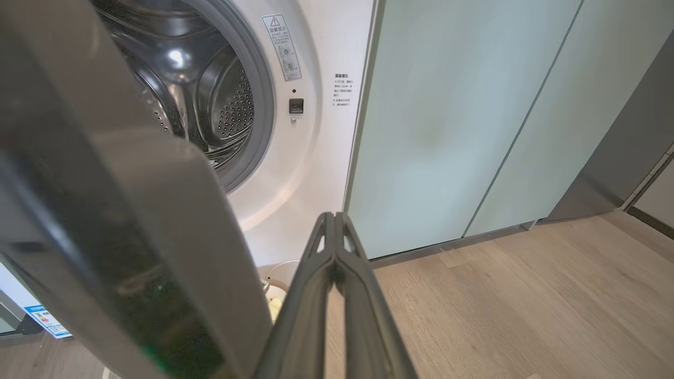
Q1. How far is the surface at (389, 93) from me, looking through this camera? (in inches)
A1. From the lens, the surface at (389, 93) is about 16.8 inches away.

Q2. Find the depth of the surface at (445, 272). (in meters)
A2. The depth of the surface at (445, 272) is 0.789 meters.

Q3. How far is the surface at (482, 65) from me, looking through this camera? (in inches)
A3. The z-distance from the camera to the surface at (482, 65) is 18.0 inches.

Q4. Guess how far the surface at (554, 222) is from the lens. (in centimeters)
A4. The surface at (554, 222) appears at a camera distance of 107.0 centimeters.

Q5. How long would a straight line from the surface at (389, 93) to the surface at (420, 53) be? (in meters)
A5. Taking depth into account, the surface at (389, 93) and the surface at (420, 53) are 0.075 meters apart.

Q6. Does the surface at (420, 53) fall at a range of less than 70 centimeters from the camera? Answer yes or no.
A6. yes

